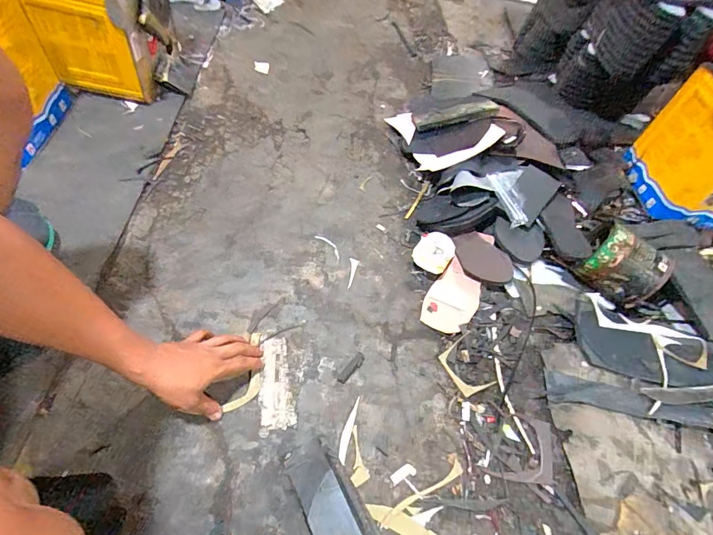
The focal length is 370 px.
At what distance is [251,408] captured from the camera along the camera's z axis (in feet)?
1.827

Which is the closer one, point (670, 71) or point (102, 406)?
point (102, 406)

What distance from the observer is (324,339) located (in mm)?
639

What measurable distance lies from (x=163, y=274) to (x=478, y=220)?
61.3 cm

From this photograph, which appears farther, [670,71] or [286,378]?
[670,71]

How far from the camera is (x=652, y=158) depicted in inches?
35.07

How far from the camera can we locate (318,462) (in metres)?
0.524

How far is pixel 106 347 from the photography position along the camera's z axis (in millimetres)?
413

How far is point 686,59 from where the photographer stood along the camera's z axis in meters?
1.010

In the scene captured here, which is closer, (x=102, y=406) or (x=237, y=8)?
(x=102, y=406)

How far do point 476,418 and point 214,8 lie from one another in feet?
4.318

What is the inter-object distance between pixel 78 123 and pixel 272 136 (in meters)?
0.403

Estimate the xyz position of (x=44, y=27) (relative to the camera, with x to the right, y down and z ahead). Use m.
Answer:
(-0.597, -0.460, 0.714)

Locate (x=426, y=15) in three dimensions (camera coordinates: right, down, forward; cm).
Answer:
(27.8, -100.1, 148.0)

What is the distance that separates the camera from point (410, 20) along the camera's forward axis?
5.076 feet

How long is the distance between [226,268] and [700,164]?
0.989 meters

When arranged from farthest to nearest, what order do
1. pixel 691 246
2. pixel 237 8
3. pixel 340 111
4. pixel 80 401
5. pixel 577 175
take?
1. pixel 237 8
2. pixel 340 111
3. pixel 577 175
4. pixel 691 246
5. pixel 80 401

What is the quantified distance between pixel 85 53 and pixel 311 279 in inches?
25.67

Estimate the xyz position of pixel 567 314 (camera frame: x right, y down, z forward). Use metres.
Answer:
(0.382, 0.085, 0.676)

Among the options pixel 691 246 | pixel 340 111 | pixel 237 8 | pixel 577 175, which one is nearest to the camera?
pixel 691 246

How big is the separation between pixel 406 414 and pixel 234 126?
753mm

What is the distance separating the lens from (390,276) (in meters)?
0.732

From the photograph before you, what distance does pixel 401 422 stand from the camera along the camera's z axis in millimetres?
584
